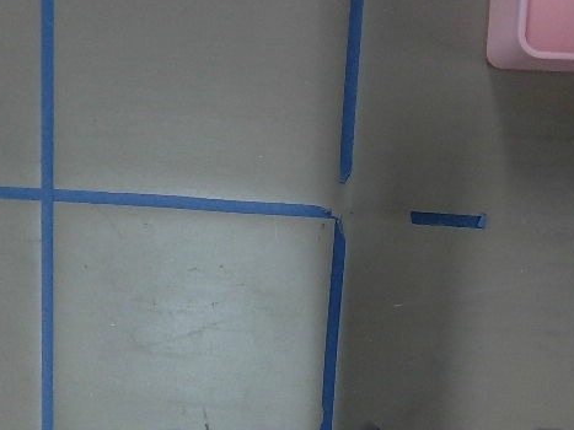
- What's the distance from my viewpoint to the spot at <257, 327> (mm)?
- I'd say 489 millimeters.
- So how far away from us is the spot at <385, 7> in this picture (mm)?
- About 439 millimeters from the camera.
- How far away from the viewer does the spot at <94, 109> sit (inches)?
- I'd say 18.5 inches.
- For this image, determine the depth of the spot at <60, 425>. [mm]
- Close to 518 millimeters.
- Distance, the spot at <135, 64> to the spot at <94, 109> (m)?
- The distance is about 0.050 meters.
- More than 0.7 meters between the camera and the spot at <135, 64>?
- No.
